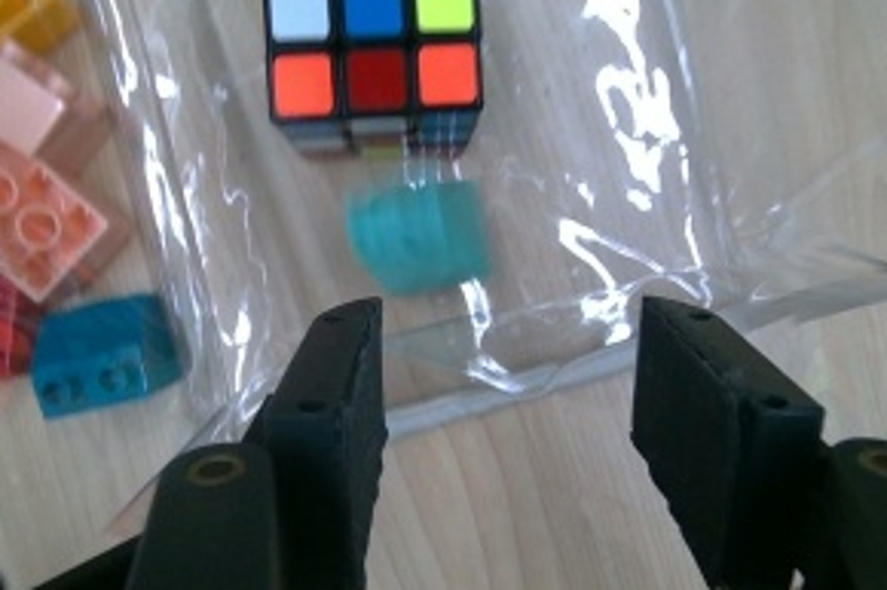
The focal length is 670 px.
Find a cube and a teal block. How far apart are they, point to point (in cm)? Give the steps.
Cube: pixel (374, 32), depth ≈ 16.9 cm
Teal block: pixel (420, 239), depth ≈ 21.9 cm
Offset in the image plane ≈ 4.9 cm
Depth offset = 21.9 - 16.9 = 5.0 cm
Total distance = sqrt(offset in the image plane^2 + depth offset^2) = sqrt(4.9^2 + 5.0^2) = 7.0 cm
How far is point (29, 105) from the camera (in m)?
0.186
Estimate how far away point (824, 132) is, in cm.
24.3
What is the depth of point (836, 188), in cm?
24.4
